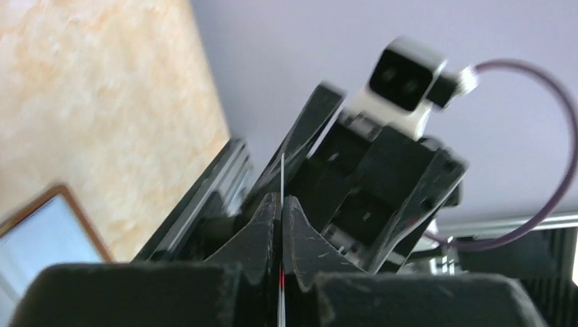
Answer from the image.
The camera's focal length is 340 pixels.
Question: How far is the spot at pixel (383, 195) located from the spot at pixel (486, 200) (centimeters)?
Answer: Between the spot at pixel (383, 195) and the spot at pixel (486, 200), the distance is 63.8cm.

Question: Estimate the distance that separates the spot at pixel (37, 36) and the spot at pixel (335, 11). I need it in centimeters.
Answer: The real-world distance between the spot at pixel (37, 36) and the spot at pixel (335, 11) is approximately 49.6cm.

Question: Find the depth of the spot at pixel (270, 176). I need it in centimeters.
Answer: From where the picture was taken, the spot at pixel (270, 176) is about 19.4cm away.

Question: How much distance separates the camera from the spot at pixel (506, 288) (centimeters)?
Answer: Seen from the camera, the spot at pixel (506, 288) lies at a depth of 3.3cm.

